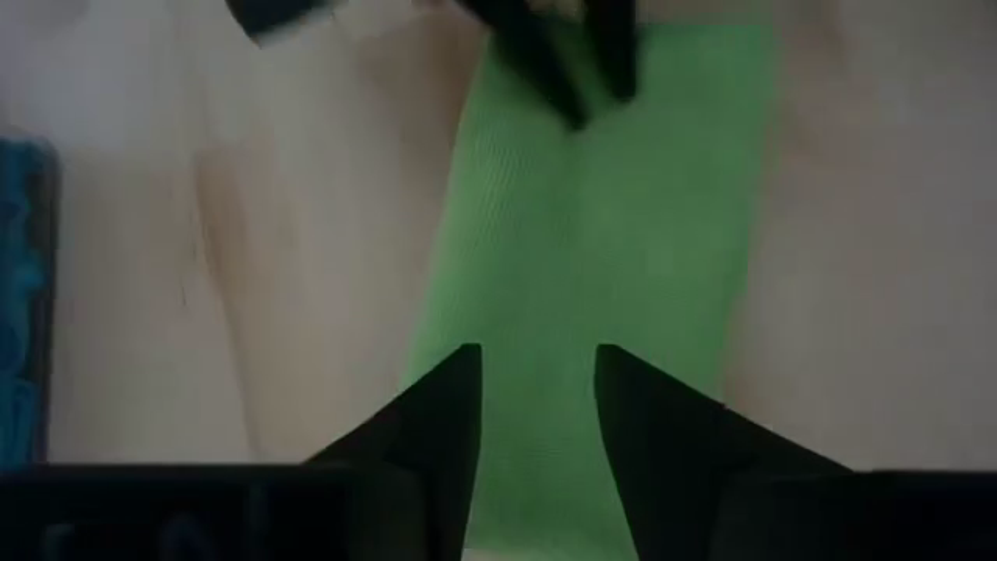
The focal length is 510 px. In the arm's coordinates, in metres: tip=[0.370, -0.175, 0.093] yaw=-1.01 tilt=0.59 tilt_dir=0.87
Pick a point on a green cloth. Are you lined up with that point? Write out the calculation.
Green cloth: pixel (597, 226)
Going straight down, the gripper lands at: (575, 381)
Offset right in the image ≈ 0.011 m
Offset up in the image ≈ 0.059 m
Image right, in the arm's axes = (cos(yaw), sin(yaw)) = (cos(-1.01), sin(-1.01)) = (0.532, -0.847)
Image up, in the arm's axes = (-sin(yaw), cos(yaw)) = (0.847, 0.532)
Move = offset right × image right + offset up × image up = 0.011 × (0.532, -0.847) + 0.059 × (0.847, 0.532) = (0.056, 0.022) m
Goal = tip + move = (0.370, -0.175) + (0.056, 0.022) = (0.426, -0.153) m
Distance to move = √(0.056² + 0.022²) = 0.060 m
Lined up (within 0.02 m)? 0.060 ≥ 0.02, so no
